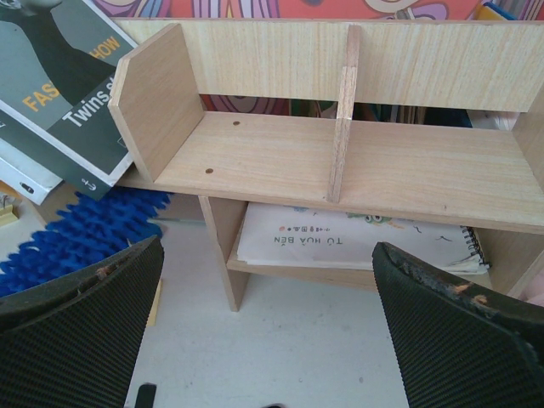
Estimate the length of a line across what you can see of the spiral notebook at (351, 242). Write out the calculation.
Real size: about 28.6 cm
Edge pixels: (242, 232), (482, 256)
Size in pixels = sqrt((482 - 242)^2 + (256 - 232)^2) = 241 px
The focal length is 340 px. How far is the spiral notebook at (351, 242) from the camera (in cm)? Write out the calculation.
Distance = focal length * real size / size in pixels = 340 * 28.6 / 241 = 40.3 cm
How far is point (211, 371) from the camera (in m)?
0.448
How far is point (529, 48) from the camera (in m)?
0.304
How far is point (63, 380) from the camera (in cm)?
8.0
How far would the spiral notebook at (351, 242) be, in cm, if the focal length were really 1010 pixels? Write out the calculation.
Distance = focal length * real size / size in pixels = 1010 * 28.6 / 241 = 119.9 cm
